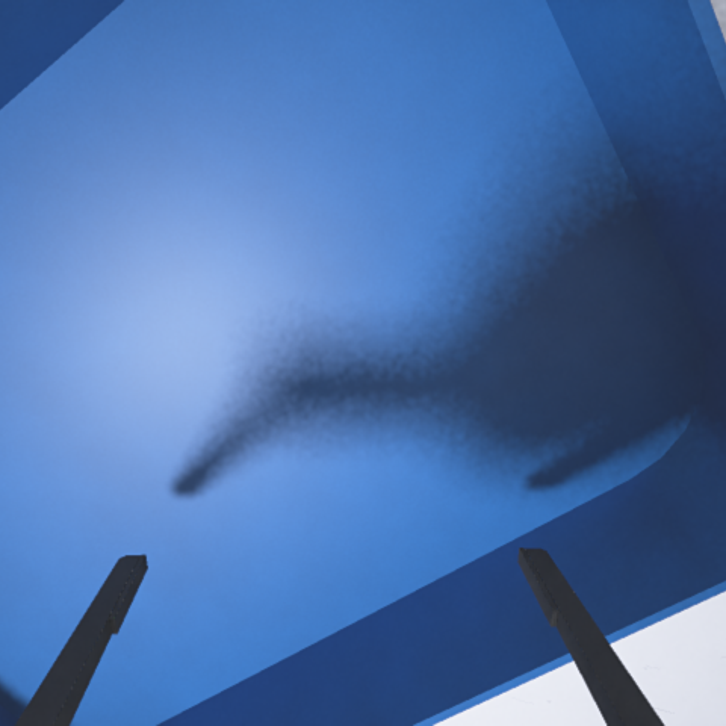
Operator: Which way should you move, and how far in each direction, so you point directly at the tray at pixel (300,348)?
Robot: Left by 0.9 cm / up by 5.4 cm.
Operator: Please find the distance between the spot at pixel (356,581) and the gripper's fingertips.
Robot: 4.2 cm.
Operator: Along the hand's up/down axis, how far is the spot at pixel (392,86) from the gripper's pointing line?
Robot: Up by 12.2 cm.
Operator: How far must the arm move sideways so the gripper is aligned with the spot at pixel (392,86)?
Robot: Right by 1.5 cm.
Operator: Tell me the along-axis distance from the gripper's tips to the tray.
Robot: 2.4 cm.
